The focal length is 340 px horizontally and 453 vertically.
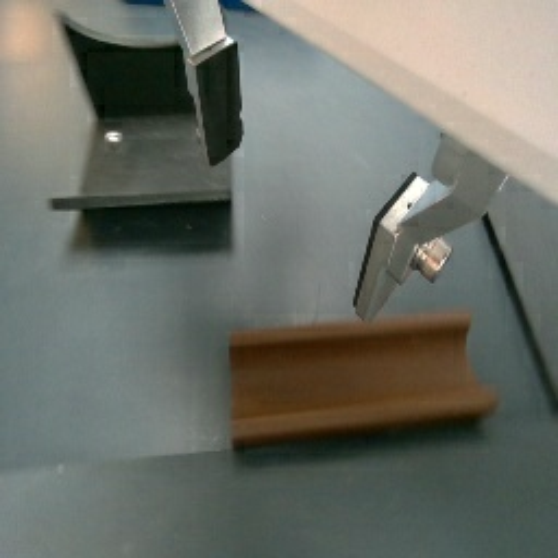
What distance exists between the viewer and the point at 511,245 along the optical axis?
0.829 feet

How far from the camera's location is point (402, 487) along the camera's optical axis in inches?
6.54

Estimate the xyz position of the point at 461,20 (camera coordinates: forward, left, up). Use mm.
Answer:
(63, -35, 37)

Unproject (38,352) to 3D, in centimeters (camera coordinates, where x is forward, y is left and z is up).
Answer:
(22.1, 15.4, -3.6)

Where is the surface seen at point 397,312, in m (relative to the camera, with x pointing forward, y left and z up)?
(0.242, -0.089, -0.018)

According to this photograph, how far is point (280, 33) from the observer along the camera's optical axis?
37.0 cm

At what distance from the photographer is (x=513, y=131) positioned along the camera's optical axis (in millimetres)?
63

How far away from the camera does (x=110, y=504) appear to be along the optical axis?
0.167 metres

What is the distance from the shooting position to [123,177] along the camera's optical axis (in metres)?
0.272

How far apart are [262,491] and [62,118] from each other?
0.981 ft

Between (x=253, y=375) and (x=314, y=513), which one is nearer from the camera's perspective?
(x=314, y=513)

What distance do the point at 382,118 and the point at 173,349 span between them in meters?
0.246

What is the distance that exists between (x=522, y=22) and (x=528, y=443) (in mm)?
194

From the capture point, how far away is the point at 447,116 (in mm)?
71

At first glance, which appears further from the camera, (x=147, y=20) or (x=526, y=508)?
(x=147, y=20)

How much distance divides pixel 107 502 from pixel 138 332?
0.084 metres

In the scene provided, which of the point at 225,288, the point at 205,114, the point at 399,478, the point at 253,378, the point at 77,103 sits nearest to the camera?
the point at 205,114

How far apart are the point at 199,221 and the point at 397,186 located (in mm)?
167

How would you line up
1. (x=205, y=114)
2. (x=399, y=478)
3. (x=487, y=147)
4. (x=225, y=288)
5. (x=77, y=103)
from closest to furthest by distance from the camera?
(x=487, y=147) → (x=205, y=114) → (x=399, y=478) → (x=225, y=288) → (x=77, y=103)

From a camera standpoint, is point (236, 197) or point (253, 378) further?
point (236, 197)

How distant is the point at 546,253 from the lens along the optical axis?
0.234 meters

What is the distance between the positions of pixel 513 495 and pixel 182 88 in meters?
0.302

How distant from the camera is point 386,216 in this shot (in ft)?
0.371
